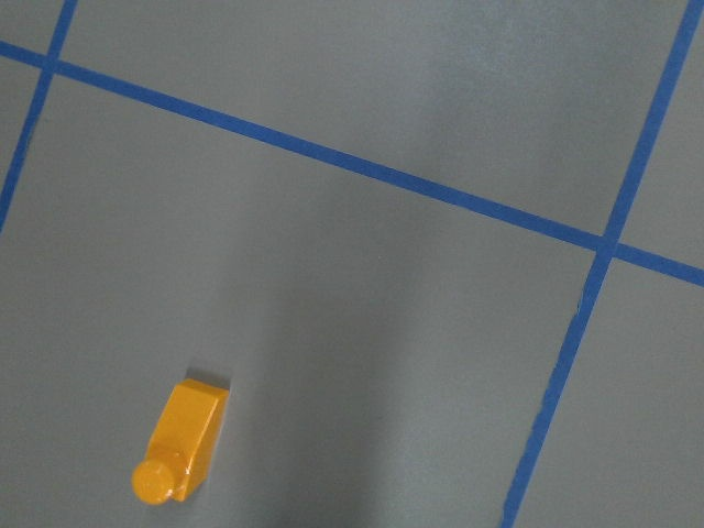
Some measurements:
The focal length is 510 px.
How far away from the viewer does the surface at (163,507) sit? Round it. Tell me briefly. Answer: The camera sees the surface at (163,507) at a depth of 35cm.
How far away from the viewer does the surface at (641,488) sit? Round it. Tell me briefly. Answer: The camera sees the surface at (641,488) at a depth of 32cm.
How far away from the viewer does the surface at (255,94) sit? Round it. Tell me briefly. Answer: The camera sees the surface at (255,94) at a depth of 35cm.
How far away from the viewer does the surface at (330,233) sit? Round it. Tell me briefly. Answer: The camera sees the surface at (330,233) at a depth of 34cm.
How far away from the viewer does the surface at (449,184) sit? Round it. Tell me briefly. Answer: The camera sees the surface at (449,184) at a depth of 33cm.
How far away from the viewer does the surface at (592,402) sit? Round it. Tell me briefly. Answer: The camera sees the surface at (592,402) at a depth of 32cm.
